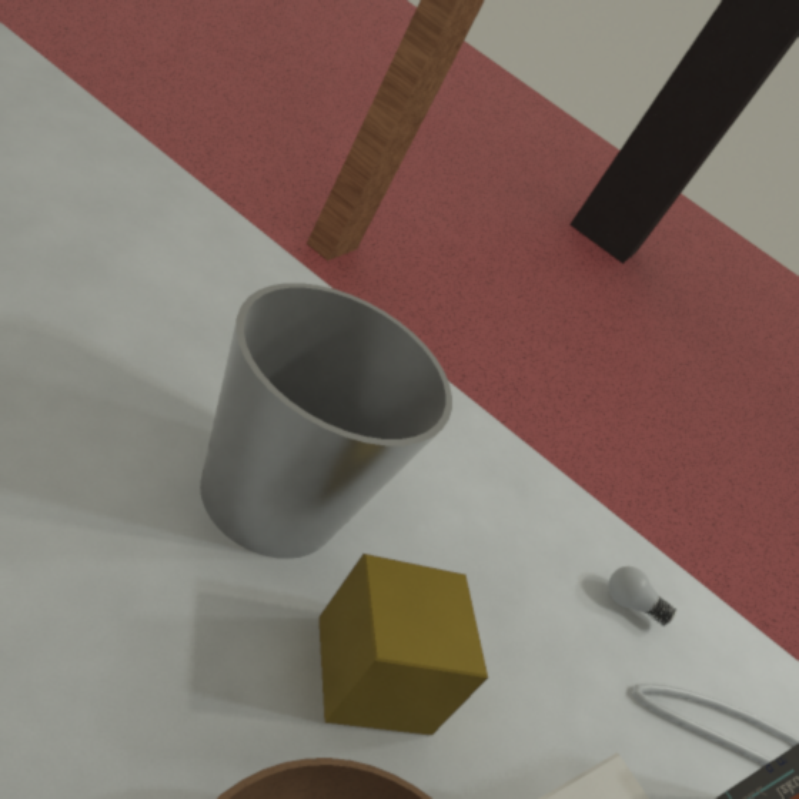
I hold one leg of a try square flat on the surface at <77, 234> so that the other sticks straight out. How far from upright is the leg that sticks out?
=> about 0°
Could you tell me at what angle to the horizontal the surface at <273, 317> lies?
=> about 81°
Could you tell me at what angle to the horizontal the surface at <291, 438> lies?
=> about 81°
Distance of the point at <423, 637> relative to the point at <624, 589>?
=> about 16.2 cm
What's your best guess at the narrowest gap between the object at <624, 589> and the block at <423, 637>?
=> about 12.2 cm
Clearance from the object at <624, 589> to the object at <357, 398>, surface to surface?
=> about 14.5 cm
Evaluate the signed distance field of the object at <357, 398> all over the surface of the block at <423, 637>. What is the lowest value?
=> about 2.2 cm
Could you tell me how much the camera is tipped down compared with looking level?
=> about 34°
